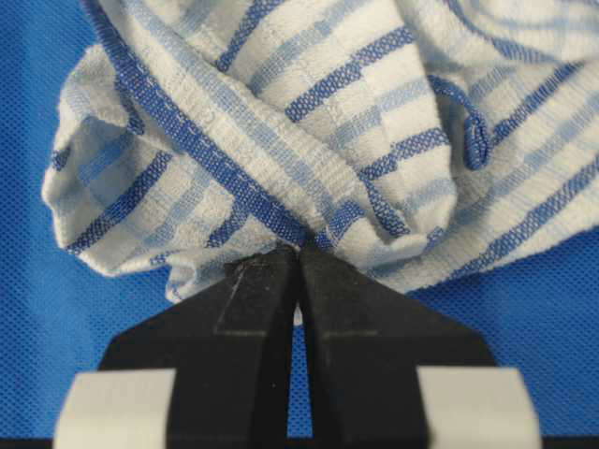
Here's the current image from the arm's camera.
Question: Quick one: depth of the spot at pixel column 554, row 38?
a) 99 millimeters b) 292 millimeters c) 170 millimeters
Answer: c)

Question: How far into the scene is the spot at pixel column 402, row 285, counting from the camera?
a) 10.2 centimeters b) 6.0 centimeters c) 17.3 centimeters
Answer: c)

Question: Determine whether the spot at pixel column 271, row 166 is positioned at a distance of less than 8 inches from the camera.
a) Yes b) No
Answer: a)

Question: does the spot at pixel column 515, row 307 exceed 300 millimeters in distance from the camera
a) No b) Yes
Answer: a)

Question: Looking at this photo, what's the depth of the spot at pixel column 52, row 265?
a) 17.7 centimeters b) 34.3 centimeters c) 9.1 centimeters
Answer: a)

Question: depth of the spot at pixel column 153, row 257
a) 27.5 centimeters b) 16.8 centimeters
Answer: b)

